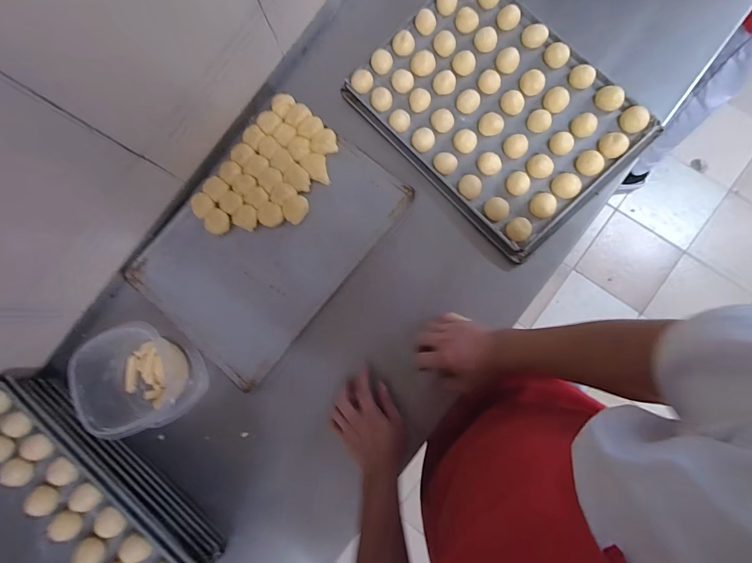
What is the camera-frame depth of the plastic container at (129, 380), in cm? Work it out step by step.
Edge pixels: (67, 378), (209, 378)
True size parallel to the image plane ≈ 24.0 cm
Size in the image = 209 - 67 = 142 px
Focal length ≈ 340 px
Distance = focal length · true size / size in the image = 340 · 24.0 / 142 = 57.5 cm
